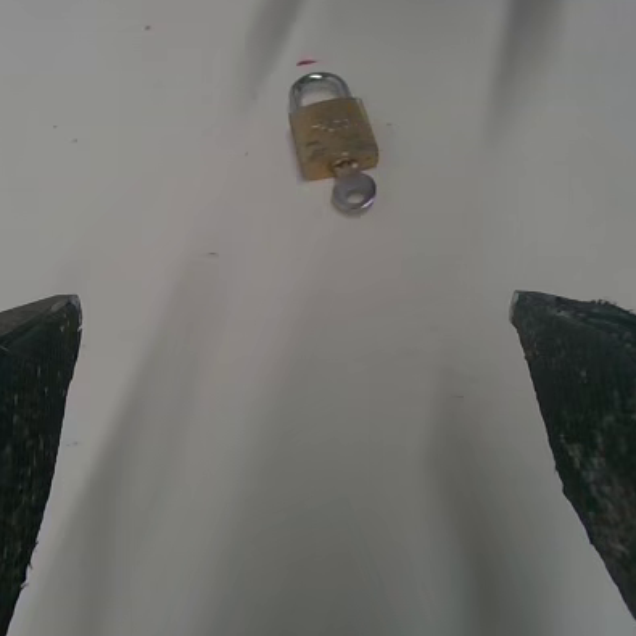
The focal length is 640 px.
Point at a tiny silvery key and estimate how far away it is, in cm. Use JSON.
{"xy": [355, 195], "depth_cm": 18.2}
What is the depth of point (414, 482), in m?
0.136
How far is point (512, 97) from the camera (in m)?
0.192
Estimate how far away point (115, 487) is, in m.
0.149
